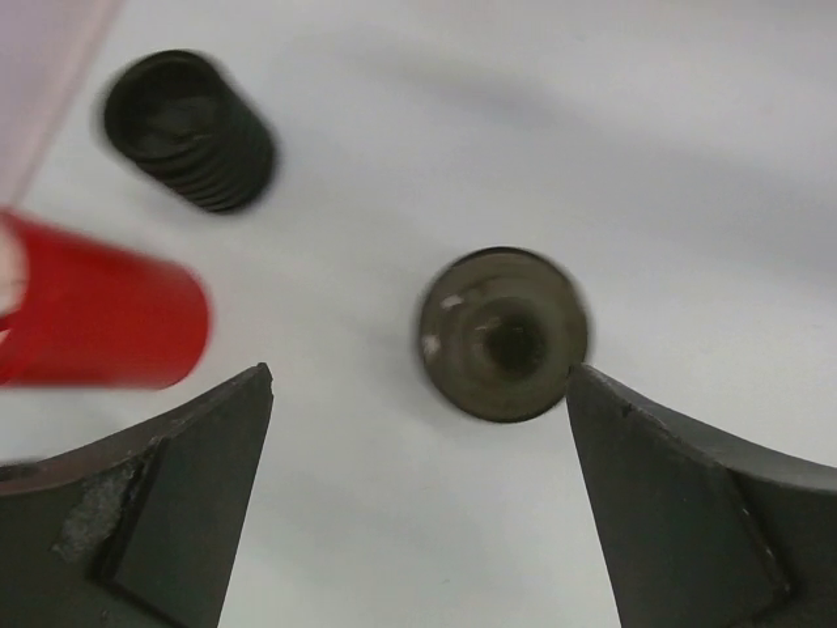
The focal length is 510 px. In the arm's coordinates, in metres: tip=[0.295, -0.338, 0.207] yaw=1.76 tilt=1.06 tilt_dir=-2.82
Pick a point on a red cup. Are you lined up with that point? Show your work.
Red cup: at (106, 314)
Where the gripper would land, going straight down: (474, 388)
Offset right in the image ≈ -0.217 m
Offset up in the image ≈ 0.046 m
Image right, in the arm's axes = (cos(yaw), sin(yaw)) = (cos(1.76), sin(1.76)) = (-0.188, 0.982)
Image up, in the arm's axes = (-sin(yaw), cos(yaw)) = (-0.982, -0.188)
Move = offset right × image right + offset up × image up = -0.217 × (-0.188, 0.982) + 0.046 × (-0.982, -0.188) = (-0.004, -0.222) m
New position = tip + move = (0.295, -0.338) + (-0.004, -0.222) = (0.291, -0.560) m
Distance to move = √((-0.004)² + (-0.222)²) = 0.222 m
Lined up (within 0.02 m)? 0.222 ≥ 0.02, so no
